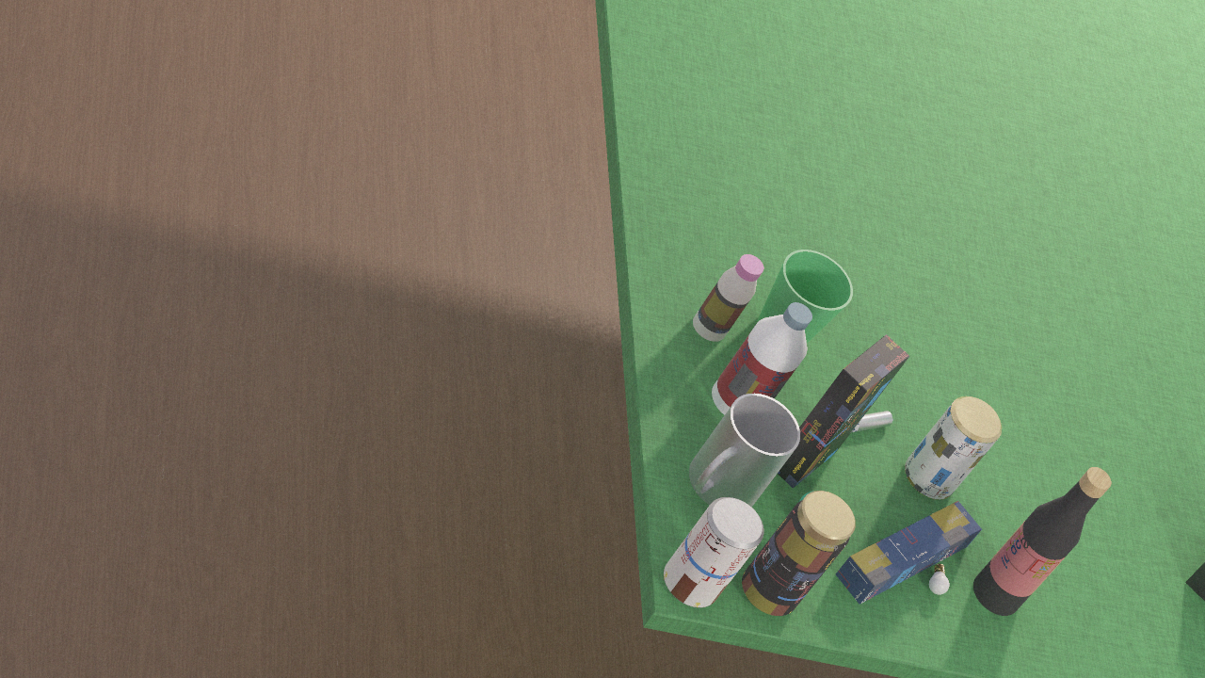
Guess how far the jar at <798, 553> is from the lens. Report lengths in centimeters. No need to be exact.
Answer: 301 cm
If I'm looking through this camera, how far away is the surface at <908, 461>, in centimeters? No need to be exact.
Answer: 331 cm
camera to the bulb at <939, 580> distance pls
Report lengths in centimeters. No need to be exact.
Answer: 320 cm
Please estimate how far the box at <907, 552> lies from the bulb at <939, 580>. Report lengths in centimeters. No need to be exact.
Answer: 5 cm
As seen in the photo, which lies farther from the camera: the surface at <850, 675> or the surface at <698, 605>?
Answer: the surface at <850, 675>
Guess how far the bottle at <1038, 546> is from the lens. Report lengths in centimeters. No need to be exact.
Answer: 314 cm
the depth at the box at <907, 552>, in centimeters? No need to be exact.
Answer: 318 cm
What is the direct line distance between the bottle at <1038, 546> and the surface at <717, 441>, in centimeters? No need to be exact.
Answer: 38 cm
